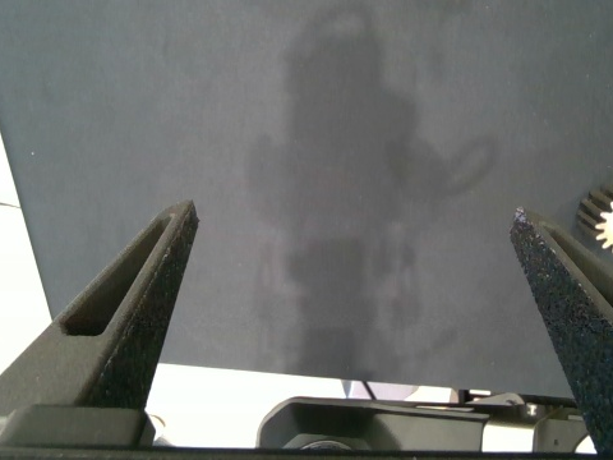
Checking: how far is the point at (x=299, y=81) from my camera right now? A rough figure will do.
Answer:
27 centimetres
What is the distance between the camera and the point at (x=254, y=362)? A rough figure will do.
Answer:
36 centimetres
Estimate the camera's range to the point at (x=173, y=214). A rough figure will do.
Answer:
11 centimetres
